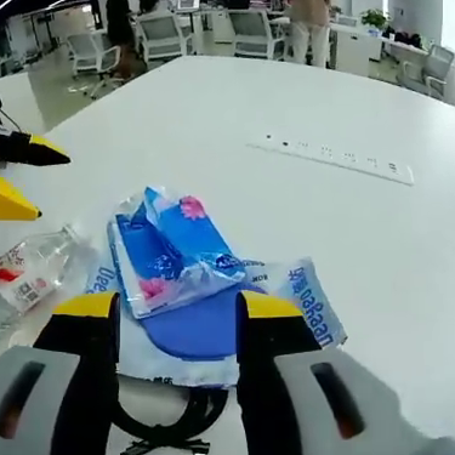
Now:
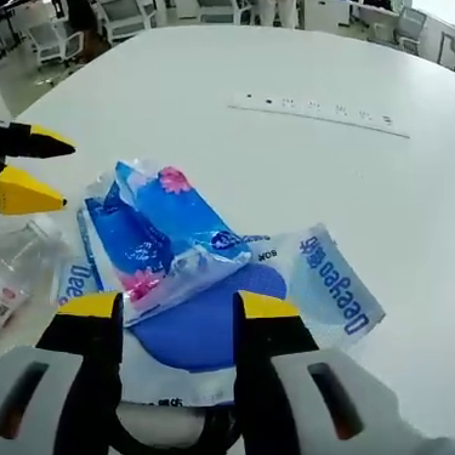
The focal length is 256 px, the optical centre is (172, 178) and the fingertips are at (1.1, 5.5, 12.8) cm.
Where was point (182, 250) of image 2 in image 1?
[190, 264]
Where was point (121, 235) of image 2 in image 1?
[144, 248]
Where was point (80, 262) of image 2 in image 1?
[107, 265]
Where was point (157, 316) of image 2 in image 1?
[165, 312]
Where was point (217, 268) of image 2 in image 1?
[216, 282]
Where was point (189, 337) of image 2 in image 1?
[190, 333]
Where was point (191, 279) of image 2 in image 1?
[194, 287]
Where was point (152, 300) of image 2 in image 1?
[160, 300]
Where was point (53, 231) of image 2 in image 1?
[86, 237]
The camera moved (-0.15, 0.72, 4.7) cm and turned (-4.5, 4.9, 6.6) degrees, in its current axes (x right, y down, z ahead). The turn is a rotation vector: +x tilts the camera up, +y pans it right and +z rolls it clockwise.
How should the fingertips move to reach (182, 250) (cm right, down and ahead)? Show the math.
Match in image 1: (190, 264)
Lens distortion: small
With the camera's turn undone = (190, 264) rotated by (4.5, -4.9, -6.6) degrees = (176, 241)
Disparity in y = 241 − 250 = -9 px, too small to triangulate
Depth by eye ≈ 14.3 cm
Right of the camera = (x − centre x) × depth / focal length = (182 − 172) × 14.3 / 256 = 0.6 cm
Down from the camera = (y − centre y) × depth / focal length = (250 − 178) × 14.3 / 256 = 4.0 cm
Offset = (right, down, depth) − fingertips = (0.6, 4.0, 14.3) − (1.1, 5.5, 12.8) = (-0.5, -1.5, 1.5) cm
Would the fingertips close on that exact spot? no
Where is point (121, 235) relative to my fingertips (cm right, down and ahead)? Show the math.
Match in image 1: (144, 248)
Lens distortion: small
With the camera's turn undone = (144, 248) rotated by (4.5, -4.9, -6.6) degrees = (129, 231)
Disparity in x = 129 − 121 = 8 px, too small to triangulate
Depth by eye ≈ 20.4 cm
Right of the camera ≈ -4.2 cm
Down from the camera ≈ 4.7 cm
Offset = (right, down, depth) − fingertips = (-4.2, 4.7, 20.4) − (1.1, 5.5, 12.8) = (-5.3, -0.8, 7.6) cm
Would the fingertips close on that exact spot? no
